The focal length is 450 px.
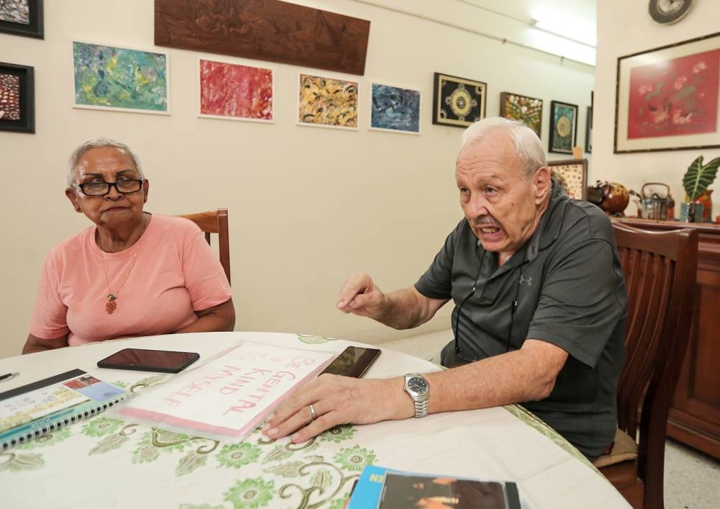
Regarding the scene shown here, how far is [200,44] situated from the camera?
253 cm

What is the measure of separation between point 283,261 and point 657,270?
2225 mm

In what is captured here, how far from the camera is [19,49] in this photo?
7.01 ft

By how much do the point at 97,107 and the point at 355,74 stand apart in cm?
159

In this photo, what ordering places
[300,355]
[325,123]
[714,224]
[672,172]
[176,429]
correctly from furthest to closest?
[325,123] > [672,172] > [714,224] > [300,355] > [176,429]

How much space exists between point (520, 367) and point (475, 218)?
43 centimetres

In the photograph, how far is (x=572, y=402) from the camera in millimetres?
1051

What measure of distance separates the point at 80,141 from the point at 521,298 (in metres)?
2.31

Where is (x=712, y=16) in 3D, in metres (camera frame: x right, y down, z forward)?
(1.73, -1.17, 2.20)

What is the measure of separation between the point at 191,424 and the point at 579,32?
470 centimetres

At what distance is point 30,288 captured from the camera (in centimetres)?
229

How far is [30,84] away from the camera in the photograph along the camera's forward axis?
2156 mm

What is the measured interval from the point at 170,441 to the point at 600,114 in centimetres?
294

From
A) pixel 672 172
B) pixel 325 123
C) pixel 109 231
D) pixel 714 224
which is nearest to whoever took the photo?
pixel 109 231

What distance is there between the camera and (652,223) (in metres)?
2.08

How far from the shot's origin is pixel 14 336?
2.28m

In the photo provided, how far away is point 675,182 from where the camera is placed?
2.39 m

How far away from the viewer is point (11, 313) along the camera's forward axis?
7.41 ft

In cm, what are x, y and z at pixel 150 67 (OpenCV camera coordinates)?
(-113, -102, 242)

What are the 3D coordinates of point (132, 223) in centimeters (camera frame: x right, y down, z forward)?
(-76, -10, 150)

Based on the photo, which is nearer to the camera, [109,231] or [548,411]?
[548,411]

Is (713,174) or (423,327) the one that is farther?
(423,327)

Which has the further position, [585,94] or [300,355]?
[585,94]
